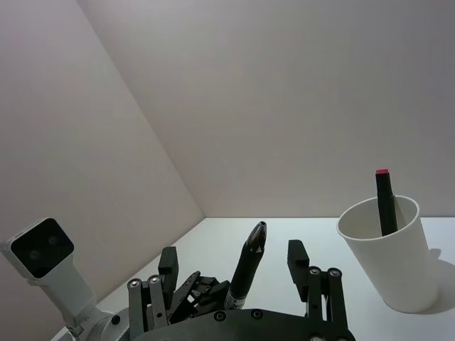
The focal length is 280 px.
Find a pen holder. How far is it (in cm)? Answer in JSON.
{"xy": [395, 261], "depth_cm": 28.6}
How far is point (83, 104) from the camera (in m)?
0.761
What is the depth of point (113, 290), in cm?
75.8
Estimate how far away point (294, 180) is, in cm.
60.3
